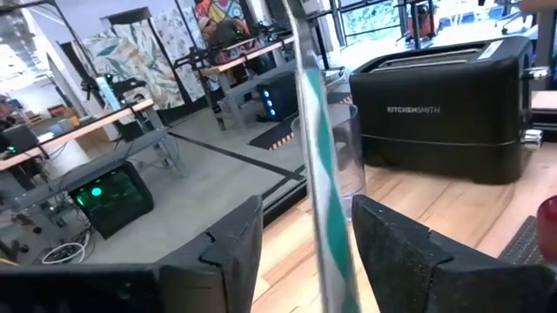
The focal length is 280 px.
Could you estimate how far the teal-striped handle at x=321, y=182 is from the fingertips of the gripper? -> 12 millimeters
